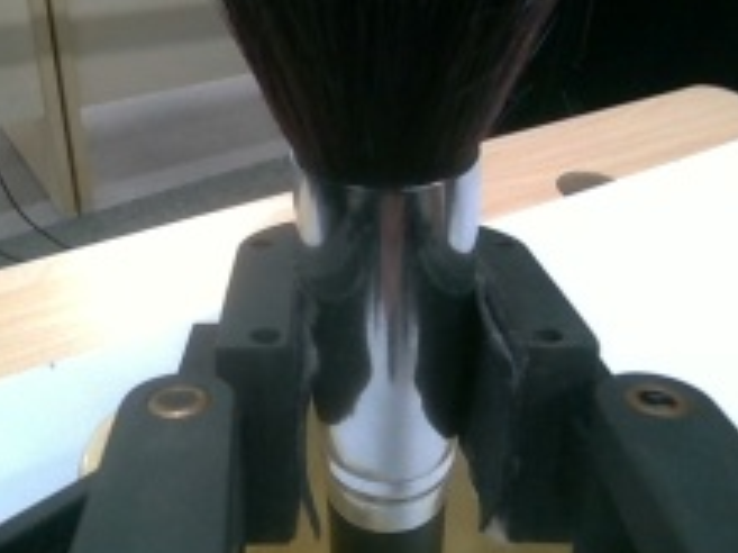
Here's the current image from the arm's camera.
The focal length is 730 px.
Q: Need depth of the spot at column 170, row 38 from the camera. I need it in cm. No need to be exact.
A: Depth: 142 centimeters.
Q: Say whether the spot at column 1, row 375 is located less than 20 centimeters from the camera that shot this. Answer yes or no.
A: No
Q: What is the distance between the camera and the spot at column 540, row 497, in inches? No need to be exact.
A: It's about 3 inches away.
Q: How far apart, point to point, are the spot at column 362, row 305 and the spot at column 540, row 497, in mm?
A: I get 28 millimeters.
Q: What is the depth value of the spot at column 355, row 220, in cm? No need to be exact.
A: Roughly 8 centimeters.
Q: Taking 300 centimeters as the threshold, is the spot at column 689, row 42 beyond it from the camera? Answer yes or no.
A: No
